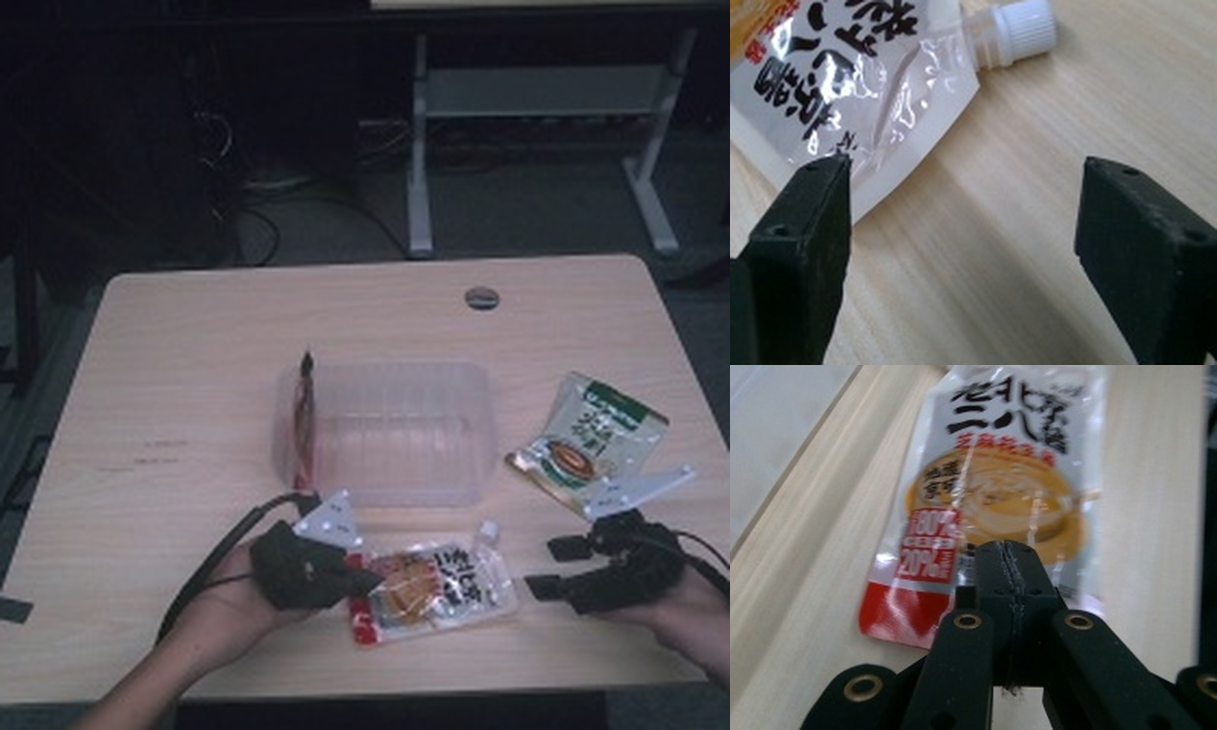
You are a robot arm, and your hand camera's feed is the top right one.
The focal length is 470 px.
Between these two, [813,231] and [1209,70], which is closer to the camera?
[813,231]

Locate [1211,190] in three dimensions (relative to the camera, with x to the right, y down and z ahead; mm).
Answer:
(62, 2, 133)

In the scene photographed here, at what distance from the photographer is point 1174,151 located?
0.14 metres

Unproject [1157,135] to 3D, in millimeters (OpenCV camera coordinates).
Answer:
(52, -14, 140)

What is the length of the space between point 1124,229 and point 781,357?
60mm

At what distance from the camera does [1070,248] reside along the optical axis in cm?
13.3

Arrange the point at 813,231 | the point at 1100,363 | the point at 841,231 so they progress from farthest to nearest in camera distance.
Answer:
1. the point at 1100,363
2. the point at 841,231
3. the point at 813,231

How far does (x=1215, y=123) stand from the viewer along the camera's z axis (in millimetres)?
139

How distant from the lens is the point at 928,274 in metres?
0.14

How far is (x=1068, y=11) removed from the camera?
16.0cm

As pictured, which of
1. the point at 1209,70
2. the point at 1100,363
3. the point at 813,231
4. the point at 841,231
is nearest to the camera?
the point at 813,231

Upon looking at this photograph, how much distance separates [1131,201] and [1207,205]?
59 millimetres

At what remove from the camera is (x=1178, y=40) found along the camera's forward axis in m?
0.15

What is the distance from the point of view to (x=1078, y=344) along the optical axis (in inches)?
4.91

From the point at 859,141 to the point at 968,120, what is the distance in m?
0.04

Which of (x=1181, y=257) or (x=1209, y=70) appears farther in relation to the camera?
(x=1209, y=70)

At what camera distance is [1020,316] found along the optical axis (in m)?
0.13

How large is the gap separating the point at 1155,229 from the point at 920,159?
77 mm

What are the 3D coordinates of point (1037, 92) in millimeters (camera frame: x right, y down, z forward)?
(20, -29, 151)

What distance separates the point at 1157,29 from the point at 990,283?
94 millimetres

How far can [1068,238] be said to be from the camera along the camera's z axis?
13.4 centimetres

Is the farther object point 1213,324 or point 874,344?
point 874,344

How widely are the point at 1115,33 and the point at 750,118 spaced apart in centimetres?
12.4
